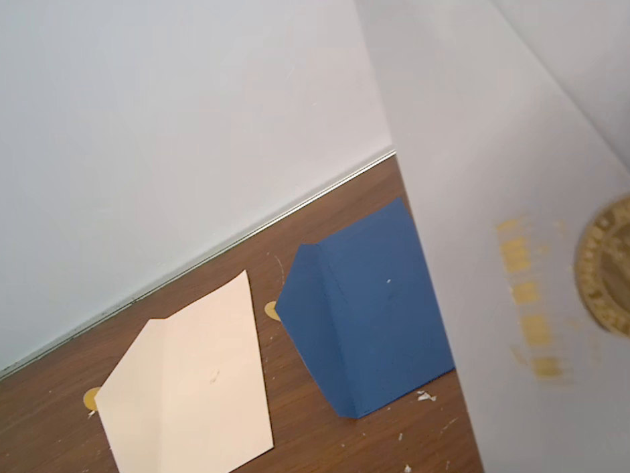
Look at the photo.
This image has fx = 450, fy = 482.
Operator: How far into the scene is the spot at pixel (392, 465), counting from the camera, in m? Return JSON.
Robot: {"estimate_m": 0.311}
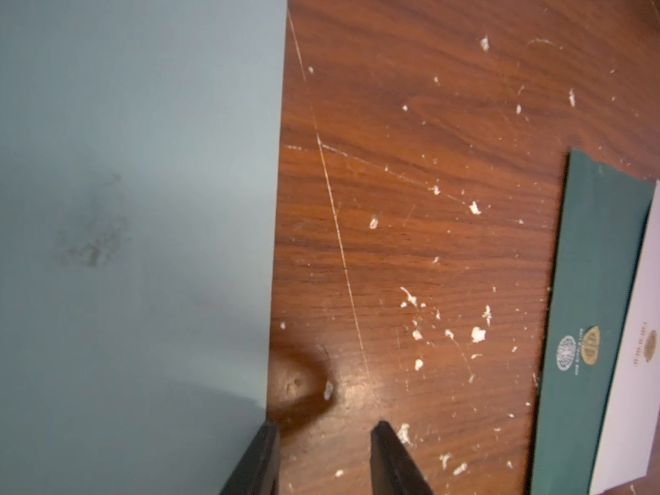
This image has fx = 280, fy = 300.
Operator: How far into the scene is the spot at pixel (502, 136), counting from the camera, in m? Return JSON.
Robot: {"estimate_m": 0.137}
